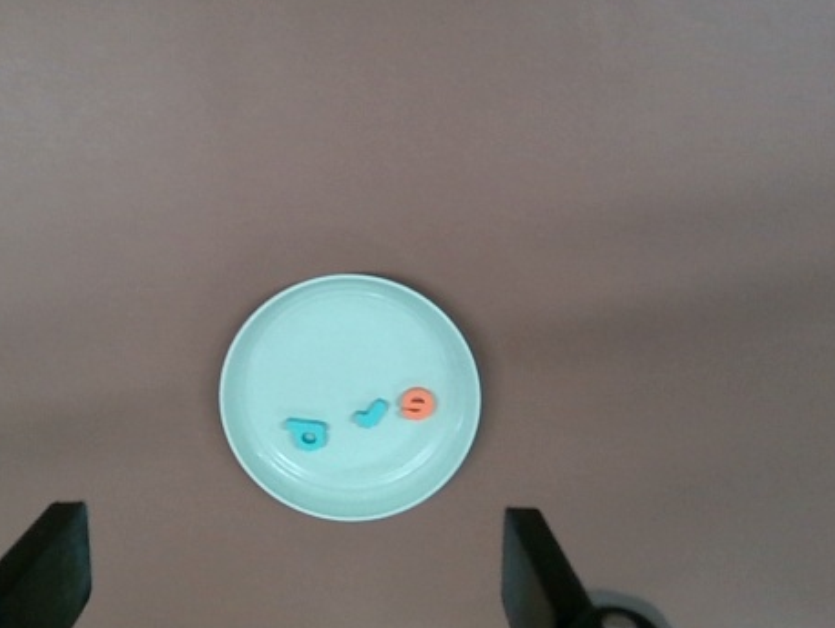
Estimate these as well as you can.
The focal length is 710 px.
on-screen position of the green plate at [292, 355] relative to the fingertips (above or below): Above.
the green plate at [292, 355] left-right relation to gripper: Left.
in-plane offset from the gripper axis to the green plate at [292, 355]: 1.2 in to the left; 2.2 in down.
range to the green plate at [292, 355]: 21.8 in.
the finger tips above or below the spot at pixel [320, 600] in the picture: Above.
